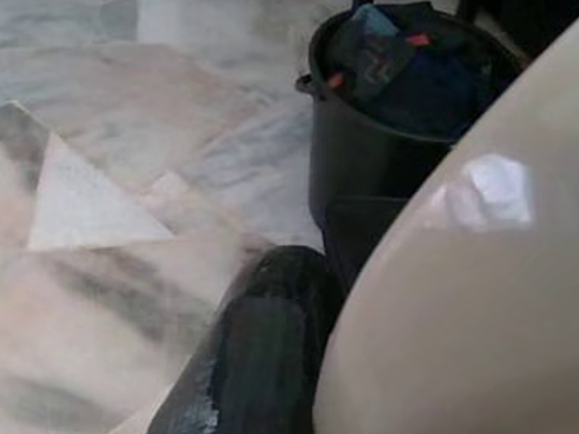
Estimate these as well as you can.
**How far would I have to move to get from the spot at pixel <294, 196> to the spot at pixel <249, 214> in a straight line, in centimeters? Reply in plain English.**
Straight line: 8.4 cm.

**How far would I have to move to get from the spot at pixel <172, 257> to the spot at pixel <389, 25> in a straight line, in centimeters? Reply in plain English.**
Straight line: 45.2 cm.

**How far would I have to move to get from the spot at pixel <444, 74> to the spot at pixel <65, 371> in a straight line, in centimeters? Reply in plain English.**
Straight line: 62.6 cm.

